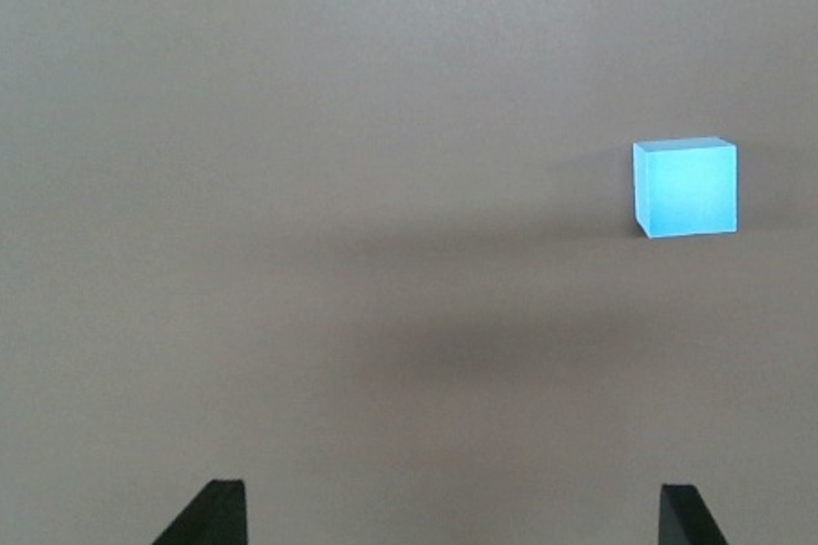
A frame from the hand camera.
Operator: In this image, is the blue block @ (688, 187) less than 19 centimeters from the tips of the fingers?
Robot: No
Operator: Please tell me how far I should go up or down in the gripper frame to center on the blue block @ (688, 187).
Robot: Up: 6.5 centimeters
